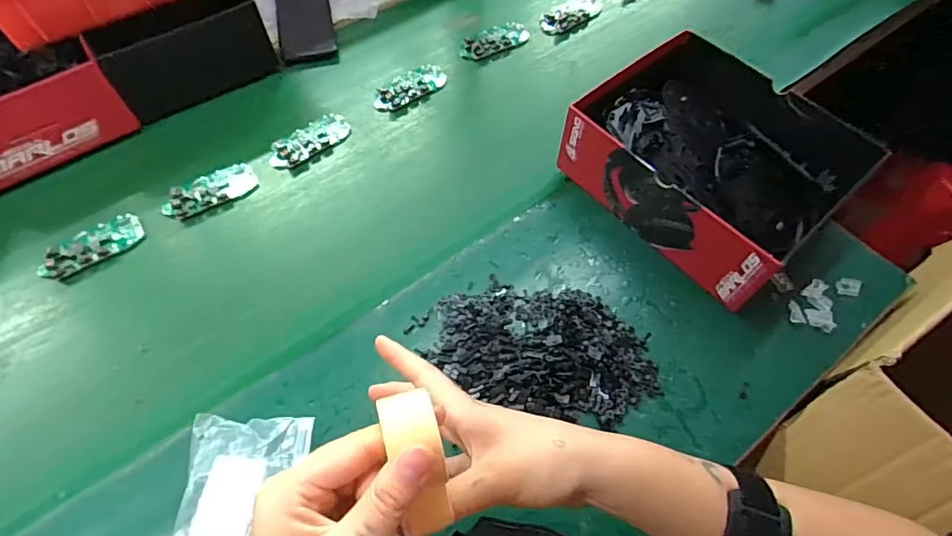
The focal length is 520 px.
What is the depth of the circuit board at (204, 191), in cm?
56.5
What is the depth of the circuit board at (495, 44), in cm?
69.4
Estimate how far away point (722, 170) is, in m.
0.487
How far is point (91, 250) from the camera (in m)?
0.520
